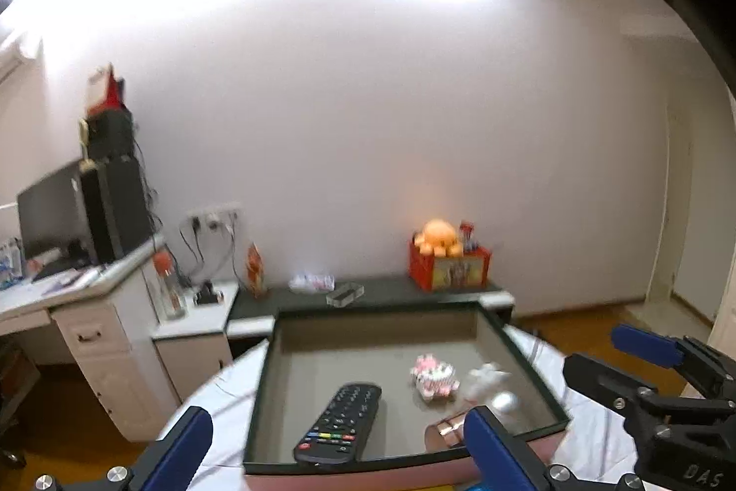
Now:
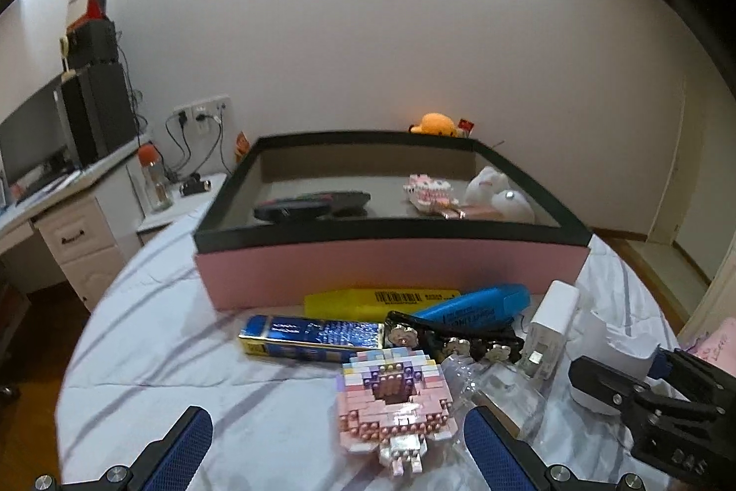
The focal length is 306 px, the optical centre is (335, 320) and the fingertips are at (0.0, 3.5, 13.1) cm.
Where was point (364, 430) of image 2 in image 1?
out of view
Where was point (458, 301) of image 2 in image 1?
out of view
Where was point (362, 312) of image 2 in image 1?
out of view
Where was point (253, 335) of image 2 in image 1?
out of view
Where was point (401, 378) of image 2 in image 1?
out of view
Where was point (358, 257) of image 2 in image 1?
[373, 481]
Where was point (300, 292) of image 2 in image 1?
out of view
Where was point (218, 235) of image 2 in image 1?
[262, 466]
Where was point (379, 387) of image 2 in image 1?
out of view
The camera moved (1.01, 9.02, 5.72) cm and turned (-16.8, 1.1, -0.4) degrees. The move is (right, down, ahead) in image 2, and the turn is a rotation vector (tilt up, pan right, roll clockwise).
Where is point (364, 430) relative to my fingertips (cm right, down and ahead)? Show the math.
In image 1: out of view, so can't triangulate
Depth ≈ 11.5 cm
Right of the camera ≈ 1.2 cm
Down from the camera ≈ 4.4 cm
From the fingertips = (right, down, depth) − fingertips = (1.2, 4.4, 11.5) − (0.0, 3.5, 13.1) = (1.2, 0.9, -1.6) cm
Would closing now pinch that exact spot? yes
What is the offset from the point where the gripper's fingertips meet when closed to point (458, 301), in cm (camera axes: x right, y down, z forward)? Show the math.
In image 1: out of view, so can't triangulate
Depth ≈ 16.5 cm
Right of the camera ≈ 7.1 cm
Down from the camera ≈ -1.1 cm
From the fingertips = (right, down, depth) − fingertips = (7.1, -1.1, 16.5) − (0.0, 3.5, 13.1) = (7.1, -4.6, 3.4) cm
Would closing now pinch that exact spot? no
